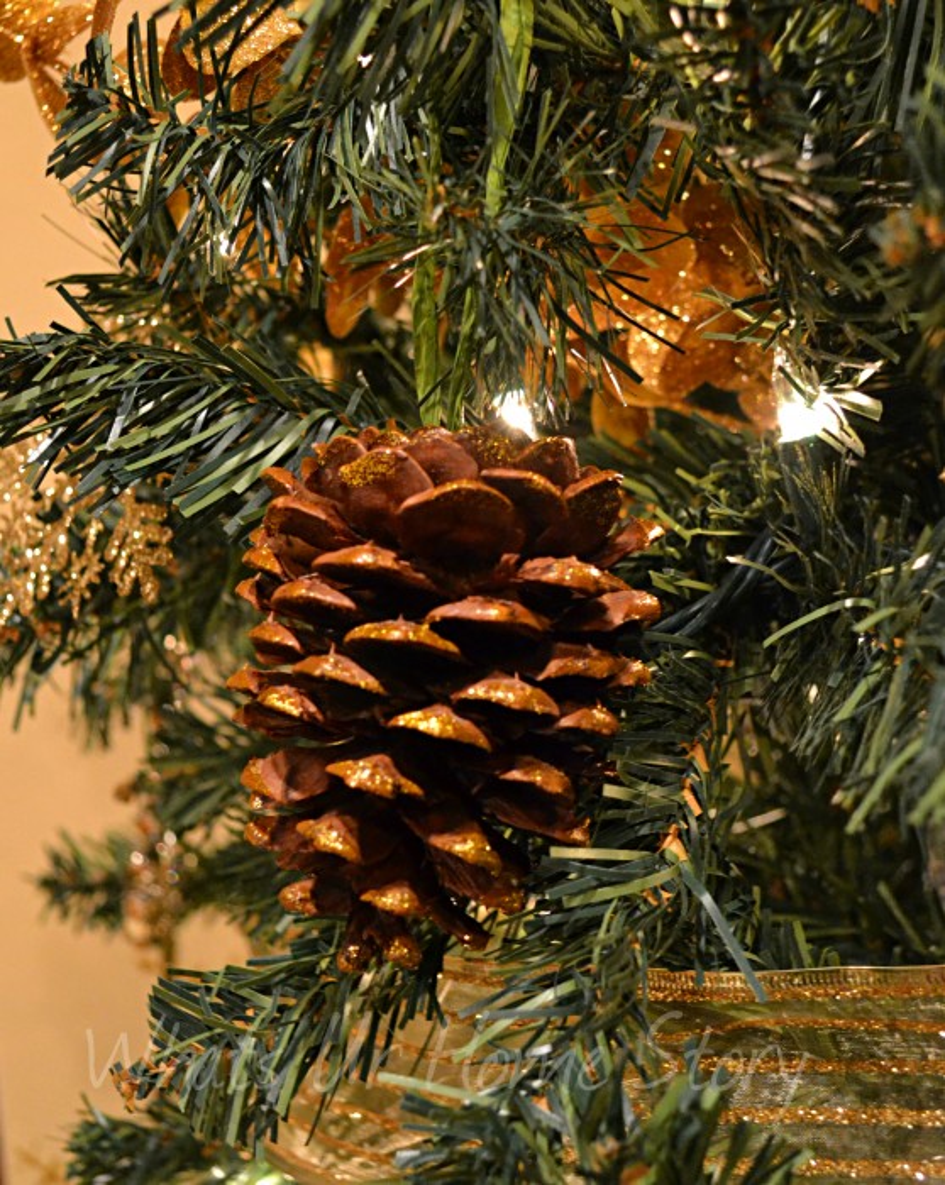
1. how wide the pine cone ornament is?
Best guess: 6.8 cm.
2. Could you estimate how far the pine cone ornament is from the camera?
The pine cone ornament sits about 33.6 cm away.
3. What does the pine cone ornament measure lengthwise?
I'd guess 10.0 cm.
4. Say the depth of the gold decoration at (674, 310).
Maybe 42.1 cm.
